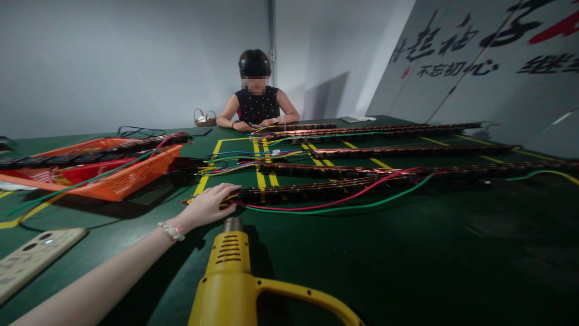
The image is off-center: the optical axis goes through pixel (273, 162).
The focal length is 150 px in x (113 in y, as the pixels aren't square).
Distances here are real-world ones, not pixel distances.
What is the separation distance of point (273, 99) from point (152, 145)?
0.871 m

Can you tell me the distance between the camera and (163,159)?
0.455 meters

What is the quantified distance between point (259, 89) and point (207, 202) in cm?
104.6

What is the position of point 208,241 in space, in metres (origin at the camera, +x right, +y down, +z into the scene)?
(-0.119, 0.191, 0.265)

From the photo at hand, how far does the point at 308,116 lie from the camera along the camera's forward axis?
2577 millimetres

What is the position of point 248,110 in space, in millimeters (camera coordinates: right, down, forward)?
(-194, -531, 1089)

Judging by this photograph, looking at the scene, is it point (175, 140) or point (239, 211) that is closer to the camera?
point (239, 211)

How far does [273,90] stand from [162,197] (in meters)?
1.068

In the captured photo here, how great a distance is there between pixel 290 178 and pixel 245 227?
0.220 metres

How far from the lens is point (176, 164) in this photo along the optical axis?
0.555 m

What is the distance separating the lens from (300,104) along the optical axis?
2339 millimetres

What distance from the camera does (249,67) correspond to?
82.3cm

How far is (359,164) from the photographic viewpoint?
51.4 cm

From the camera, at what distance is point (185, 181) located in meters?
0.423

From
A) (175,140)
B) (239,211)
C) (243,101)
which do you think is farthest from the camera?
(243,101)

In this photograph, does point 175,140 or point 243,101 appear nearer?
point 175,140

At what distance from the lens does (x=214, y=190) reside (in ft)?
1.081

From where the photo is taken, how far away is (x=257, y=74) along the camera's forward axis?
89.5 centimetres

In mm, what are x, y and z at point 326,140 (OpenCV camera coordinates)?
(248, -140, 681)

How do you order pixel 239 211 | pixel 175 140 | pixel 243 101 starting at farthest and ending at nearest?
pixel 243 101, pixel 175 140, pixel 239 211

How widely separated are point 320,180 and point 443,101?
1127 millimetres

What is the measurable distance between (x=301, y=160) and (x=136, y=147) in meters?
0.576
